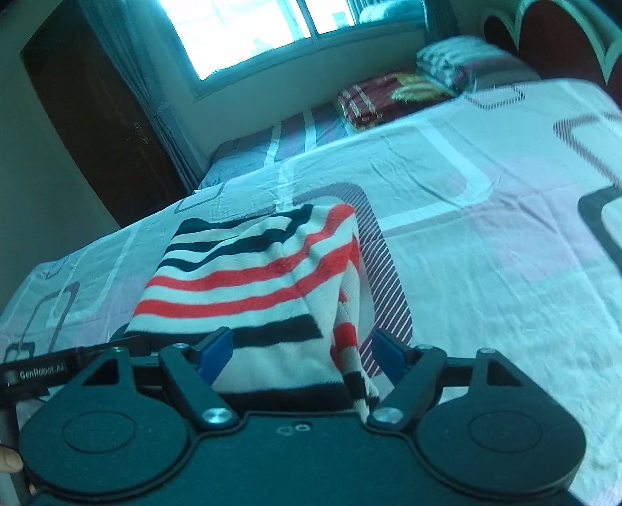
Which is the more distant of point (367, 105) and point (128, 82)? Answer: When point (367, 105) and point (128, 82) are compared by camera distance, the farther is point (128, 82).
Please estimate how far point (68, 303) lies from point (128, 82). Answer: Point (68, 303) and point (128, 82) are 165.4 cm apart.
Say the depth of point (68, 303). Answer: Measured from the camera, point (68, 303) is 45.1 cm away.
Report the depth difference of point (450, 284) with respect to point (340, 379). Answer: From the camera, point (450, 284) is more distant than point (340, 379) by 6.2 cm.
